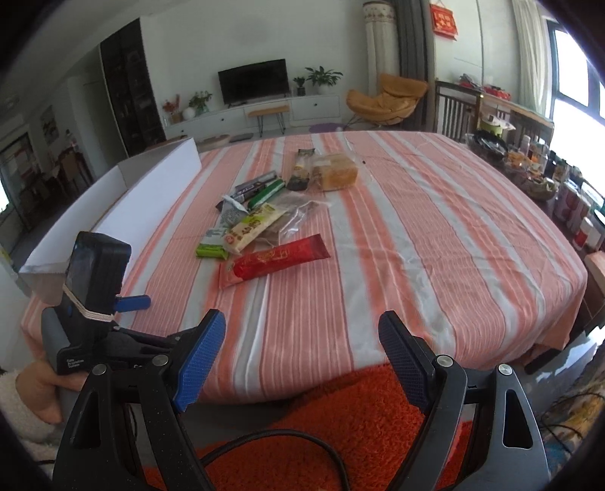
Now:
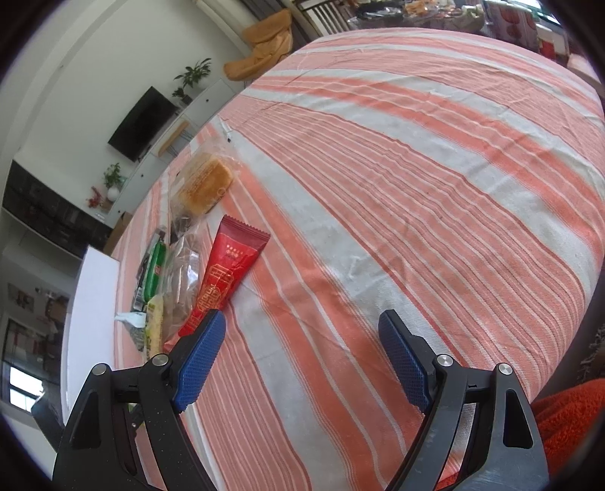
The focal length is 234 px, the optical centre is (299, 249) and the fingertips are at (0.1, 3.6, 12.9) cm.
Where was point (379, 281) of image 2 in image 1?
[420, 269]
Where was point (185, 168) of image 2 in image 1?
[331, 156]
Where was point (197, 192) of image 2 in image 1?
[336, 175]
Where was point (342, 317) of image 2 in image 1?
[399, 275]
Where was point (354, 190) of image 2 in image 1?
[423, 233]
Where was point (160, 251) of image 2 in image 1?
[280, 187]
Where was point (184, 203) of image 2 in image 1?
[326, 175]
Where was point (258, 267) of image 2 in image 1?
[360, 234]
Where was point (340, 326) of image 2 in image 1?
[397, 277]
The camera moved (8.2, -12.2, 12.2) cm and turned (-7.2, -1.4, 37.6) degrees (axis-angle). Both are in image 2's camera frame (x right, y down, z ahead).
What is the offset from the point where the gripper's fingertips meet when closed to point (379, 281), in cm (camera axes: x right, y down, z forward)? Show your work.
Same point in image 1: (420, 269)
Lens distortion: too large to triangulate
Estimated depth ≈ 12.8 cm
Right of the camera ≈ 4.6 cm
Down from the camera ≈ 1.9 cm
Offset = (right, down, depth) − fingertips = (4.6, 1.9, 12.8) − (0.1, 3.6, 12.9) = (4.5, -1.7, -0.1) cm
Between the fingers? maybe
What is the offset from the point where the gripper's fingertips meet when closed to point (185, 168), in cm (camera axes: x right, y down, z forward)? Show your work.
Same point in image 1: (331, 156)
Lens distortion: too large to triangulate
Estimated depth ≈ 27.1 cm
Right of the camera ≈ -15.1 cm
Down from the camera ≈ -10.7 cm
Offset = (right, down, depth) − fingertips = (-15.1, -10.7, 27.1) − (0.1, 3.6, 12.9) = (-15.2, -14.3, 14.2) cm
Between the fingers? no
